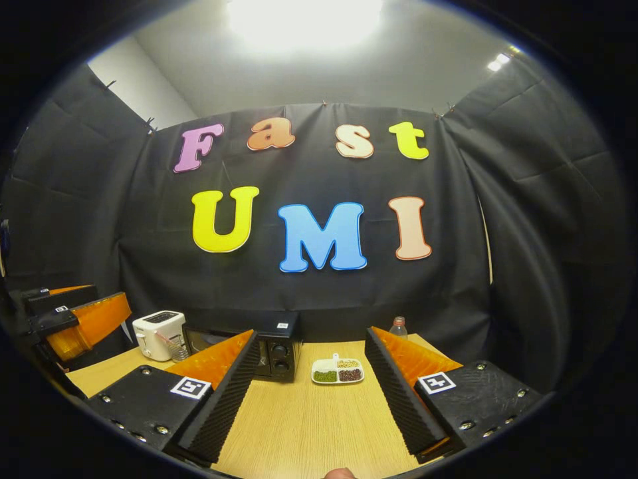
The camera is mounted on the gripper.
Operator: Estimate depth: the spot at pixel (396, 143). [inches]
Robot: Around 38.1 inches.
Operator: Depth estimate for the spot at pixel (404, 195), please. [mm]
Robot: It's 874 millimetres away.
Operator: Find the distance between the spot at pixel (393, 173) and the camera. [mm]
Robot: Approximately 908 millimetres.
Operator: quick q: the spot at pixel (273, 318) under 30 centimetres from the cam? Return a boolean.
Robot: false
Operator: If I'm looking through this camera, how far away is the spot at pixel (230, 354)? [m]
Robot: 0.104 metres from the camera.
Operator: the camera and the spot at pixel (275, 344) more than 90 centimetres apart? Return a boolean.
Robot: false
